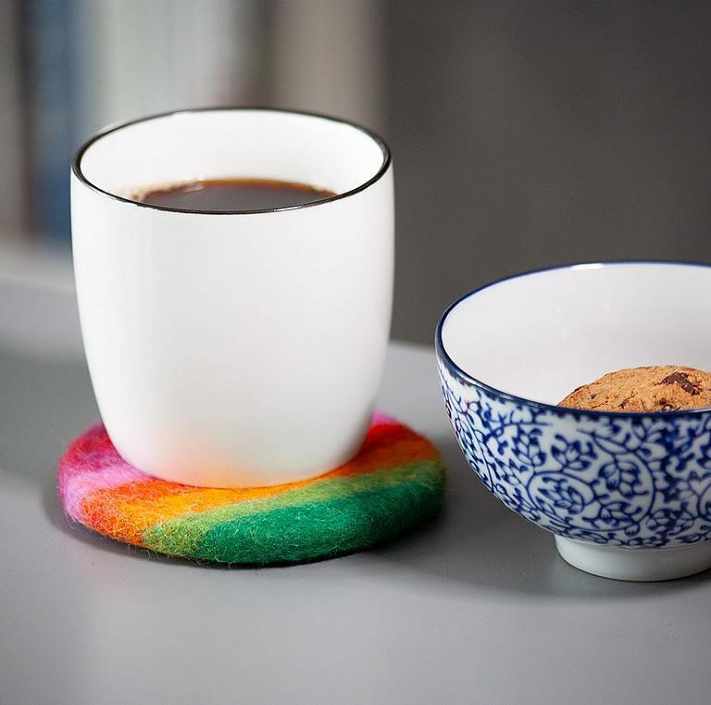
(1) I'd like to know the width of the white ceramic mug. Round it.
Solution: 8 cm.
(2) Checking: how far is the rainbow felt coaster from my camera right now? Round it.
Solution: 47 cm.
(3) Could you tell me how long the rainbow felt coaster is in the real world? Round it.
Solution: 10 cm.
